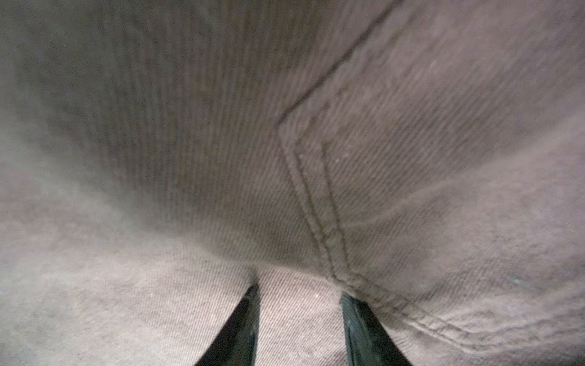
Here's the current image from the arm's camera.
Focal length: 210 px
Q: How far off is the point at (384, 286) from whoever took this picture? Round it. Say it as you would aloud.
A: four inches
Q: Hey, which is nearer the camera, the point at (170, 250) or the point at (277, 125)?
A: the point at (277, 125)
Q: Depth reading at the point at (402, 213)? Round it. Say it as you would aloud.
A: three inches
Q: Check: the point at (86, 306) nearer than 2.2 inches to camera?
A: no
